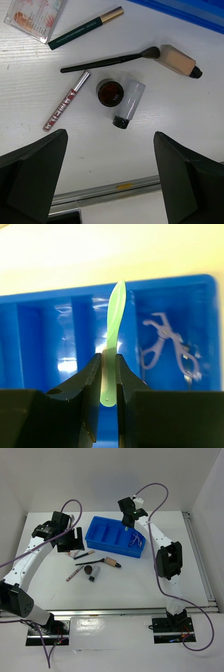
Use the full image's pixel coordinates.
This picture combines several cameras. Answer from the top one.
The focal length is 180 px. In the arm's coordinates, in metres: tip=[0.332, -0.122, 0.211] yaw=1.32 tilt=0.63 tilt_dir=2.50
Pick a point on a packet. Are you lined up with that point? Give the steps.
Packet: pixel (34, 17)
Spot straight below the gripper: (85, 90)
Offset right in the picture ~ -0.070 m
Offset up in the picture ~ 0.114 m
Picture right, in the arm's axes = (cos(yaw), sin(yaw)) = (cos(1.32), sin(1.32)) = (0.248, 0.969)
Picture up, in the arm's axes = (-sin(yaw), cos(yaw)) = (-0.969, 0.248)
Move = offset right * picture right + offset up * picture up = -0.070 * (0.248, 0.969) + 0.114 * (-0.969, 0.248) = (-0.128, -0.040) m
Goal = tip + move = (0.332, -0.122) + (-0.128, -0.040) = (0.204, -0.162) m
Distance to move = sqrt((-0.128)**2 + (-0.040)**2) = 0.134 m
Lined up (within 0.02 m)? 0.134 >= 0.02, so no
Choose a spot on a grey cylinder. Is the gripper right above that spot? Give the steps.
Grey cylinder: pixel (129, 103)
Spot straight below the gripper: (85, 90)
Offset right in the picture ~ 0.074 m
Offset up in the picture ~ -0.020 m
Picture right, in the arm's axes = (cos(yaw), sin(yaw)) = (cos(1.32), sin(1.32)) = (0.248, 0.969)
Picture up, in the arm's axes = (-sin(yaw), cos(yaw)) = (-0.969, 0.248)
Move = offset right * picture right + offset up * picture up = 0.074 * (0.248, 0.969) + (-0.020) * (-0.969, 0.248) = (0.038, 0.067) m
Goal = tip + move = (0.332, -0.122) + (0.038, 0.067) = (0.370, -0.055) m
Distance to move = sqrt(0.038**2 + 0.067**2) = 0.077 m
Lined up (within 0.02 m)? 0.077 >= 0.02, so no
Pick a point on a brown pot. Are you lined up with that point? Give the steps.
Brown pot: pixel (109, 92)
Spot straight below the gripper: (85, 90)
Offset right in the picture ~ 0.038 m
Offset up in the picture ~ 0.000 m
Picture right, in the arm's axes = (cos(yaw), sin(yaw)) = (cos(1.32), sin(1.32)) = (0.248, 0.969)
Picture up, in the arm's axes = (-sin(yaw), cos(yaw)) = (-0.969, 0.248)
Move = offset right * picture right + offset up * picture up = 0.038 * (0.248, 0.969) + 0.000 * (-0.969, 0.248) = (0.009, 0.037) m
Goal = tip + move = (0.332, -0.122) + (0.009, 0.037) = (0.341, -0.085) m
Distance to move = sqrt(0.009**2 + 0.037**2) = 0.038 m
Lined up (within 0.02 m)? 0.038 >= 0.02, so no
